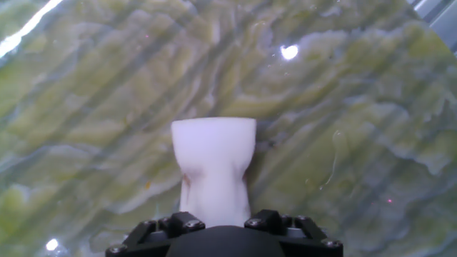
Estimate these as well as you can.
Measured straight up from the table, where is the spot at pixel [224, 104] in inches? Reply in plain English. The spot at pixel [224, 104] is 0.0 in above the table.
